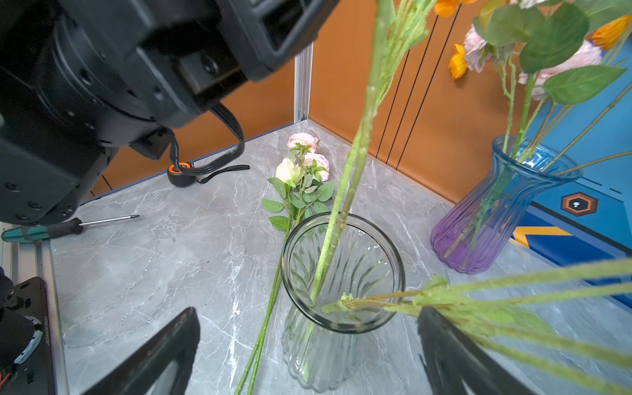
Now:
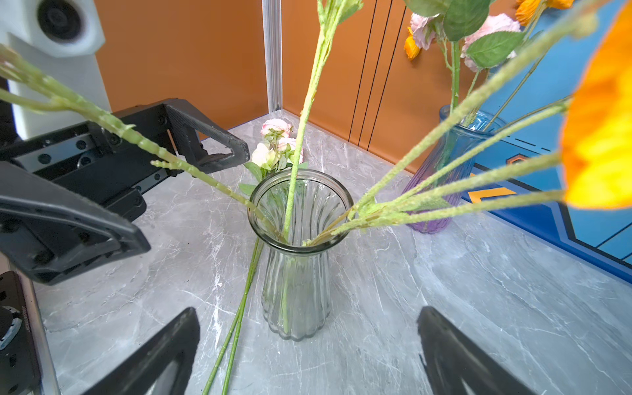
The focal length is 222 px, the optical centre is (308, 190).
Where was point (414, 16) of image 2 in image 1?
[470, 36]
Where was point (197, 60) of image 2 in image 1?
hidden
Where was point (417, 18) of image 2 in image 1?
[473, 39]
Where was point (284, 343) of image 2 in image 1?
[304, 391]
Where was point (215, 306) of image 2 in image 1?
[231, 337]
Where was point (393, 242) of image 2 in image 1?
[425, 279]
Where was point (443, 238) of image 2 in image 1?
[482, 280]
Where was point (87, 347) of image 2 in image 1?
[102, 369]
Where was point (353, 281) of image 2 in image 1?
hidden
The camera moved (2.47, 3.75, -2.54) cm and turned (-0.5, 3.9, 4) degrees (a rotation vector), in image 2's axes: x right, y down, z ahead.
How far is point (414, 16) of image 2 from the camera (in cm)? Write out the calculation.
In image 1: (470, 36)
Lens distortion: small, but non-square pixels can throw off triangulation
Depth ≈ 36.2 cm
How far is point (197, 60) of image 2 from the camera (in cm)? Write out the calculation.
In image 1: hidden, so can't triangulate
Depth ≈ 61.9 cm
